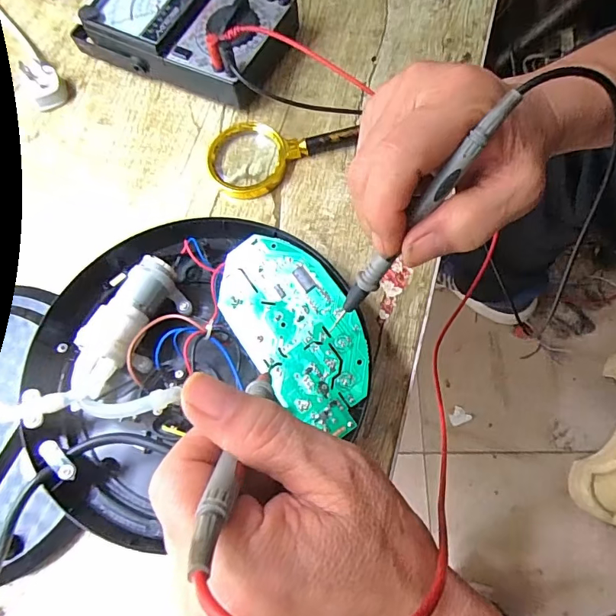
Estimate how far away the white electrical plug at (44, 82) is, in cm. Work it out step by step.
Endpoints: (20, 61), (53, 110)
Real span ≈ 5.5 cm
Span in the image = √((53 - 20)² + (110 - 61)²) = 59 px
Focal length ≈ 440 px
Depth = focal length × real span / span in the image = 440 × 5.5 / 59 = 41.0 cm
